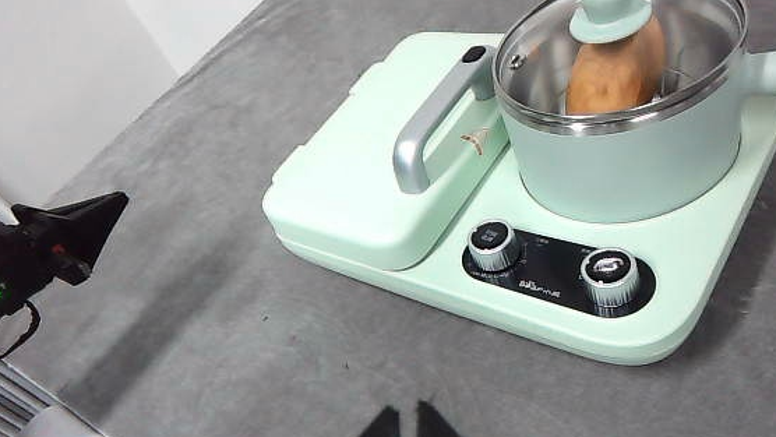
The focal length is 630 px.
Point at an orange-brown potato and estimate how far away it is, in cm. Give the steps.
Position in the image: (614, 76)
Edge pixels: (566, 93), (664, 53)
Span in pixels = √((664 − 566)² + (93 − 53)²) = 106 px
Actual span ≈ 6.9 cm
Depth = focal length × actual span / span in pixels = 630 × 6.9 / 106 = 41.0 cm
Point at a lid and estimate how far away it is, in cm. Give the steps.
Position in the image: (702, 16)
Edge pixels: (497, 51), (736, 51)
Span in pixels = 736 − 497 = 239 px
Actual span ≈ 14.9 cm
Depth = focal length × actual span / span in pixels = 630 × 14.9 / 239 = 39.3 cm
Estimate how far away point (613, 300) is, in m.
0.383
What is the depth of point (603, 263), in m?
0.391
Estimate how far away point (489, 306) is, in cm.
42.5
